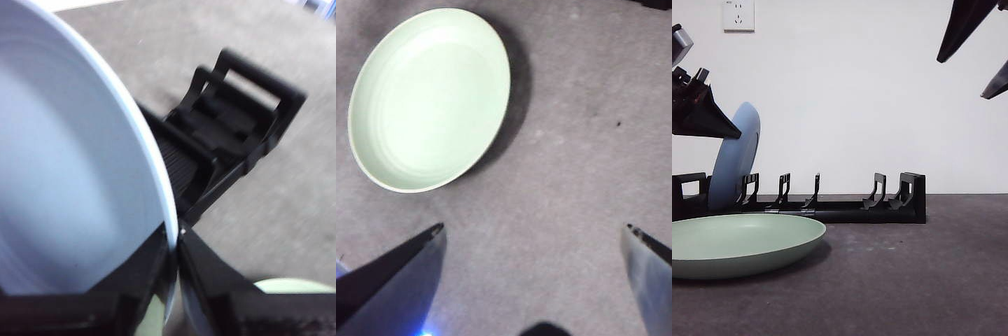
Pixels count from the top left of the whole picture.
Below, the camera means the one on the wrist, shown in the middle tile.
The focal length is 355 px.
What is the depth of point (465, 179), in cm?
36.1
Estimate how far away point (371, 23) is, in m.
0.46
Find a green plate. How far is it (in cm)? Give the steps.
Pixel: (427, 97)
Endpoints: (383, 187), (475, 14)
Apparent span = √((475 − 383)² + (187 − 14)²) = 196 px
Actual span ≈ 19.8 cm
Depth = focal length × actual span / apparent span = 355 × 19.8 / 196 = 35.9 cm
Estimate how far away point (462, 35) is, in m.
0.39
